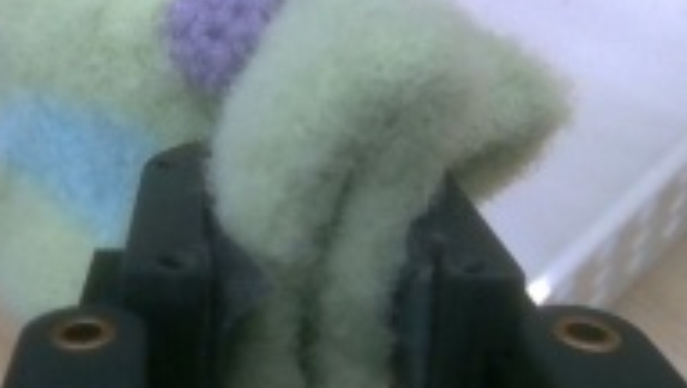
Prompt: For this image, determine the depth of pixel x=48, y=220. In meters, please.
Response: 0.098 m

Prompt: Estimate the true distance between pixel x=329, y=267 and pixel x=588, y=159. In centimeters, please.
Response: 21.5 cm

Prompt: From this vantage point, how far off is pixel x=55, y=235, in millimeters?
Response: 98 mm

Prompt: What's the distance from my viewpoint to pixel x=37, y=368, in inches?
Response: 2.3 in

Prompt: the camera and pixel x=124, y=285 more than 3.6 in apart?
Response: Nope

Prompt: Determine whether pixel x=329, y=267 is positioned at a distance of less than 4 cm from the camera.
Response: Nope

